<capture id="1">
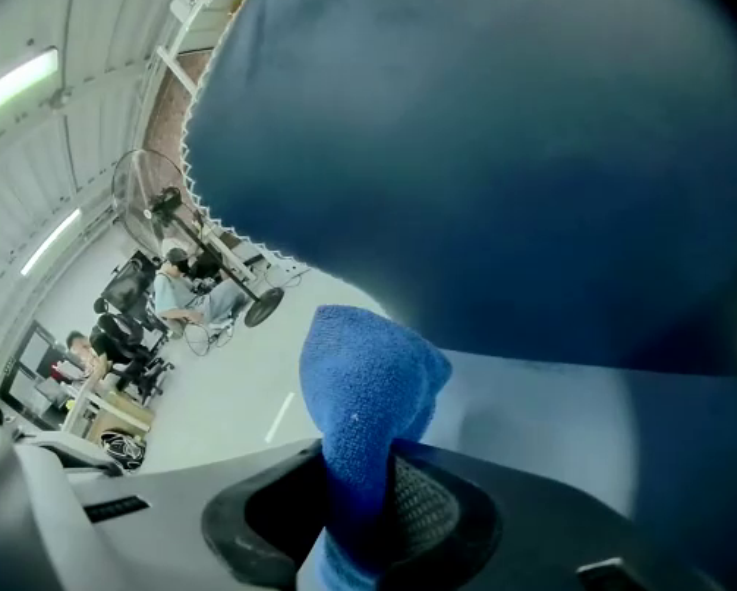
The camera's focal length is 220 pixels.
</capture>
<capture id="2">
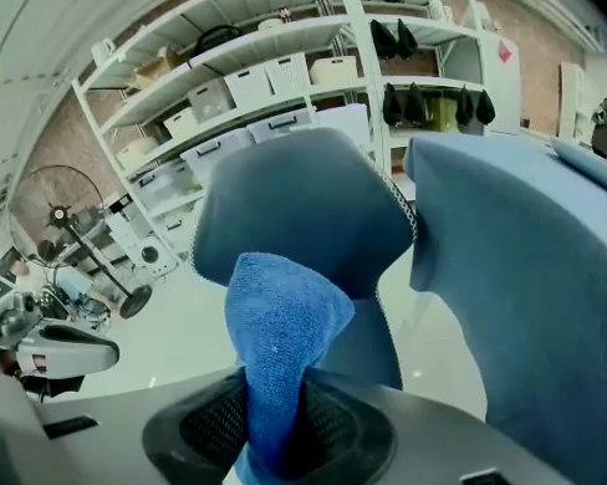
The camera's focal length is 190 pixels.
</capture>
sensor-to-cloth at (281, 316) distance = 87 mm.
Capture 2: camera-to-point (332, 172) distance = 356 mm.
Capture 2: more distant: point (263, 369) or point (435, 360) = Point (435, 360).
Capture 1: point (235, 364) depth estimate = 1332 mm.
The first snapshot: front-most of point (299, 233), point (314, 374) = Point (314, 374).
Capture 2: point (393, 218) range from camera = 337 mm.
